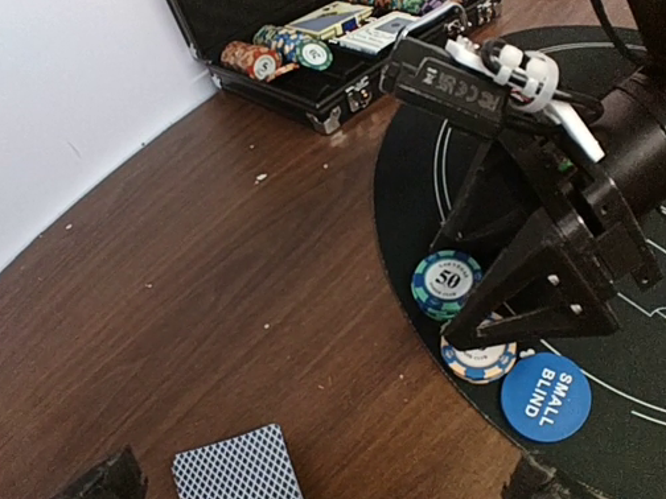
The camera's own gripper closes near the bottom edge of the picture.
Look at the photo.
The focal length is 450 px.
Relative to the hand, does the blue button at pixel (x=547, y=398) fall on the left or right?

right

how far ahead of the gripper tips is the blue button at pixel (x=547, y=398) along its axis
(Unit: m) Leave out the unit.

0.087

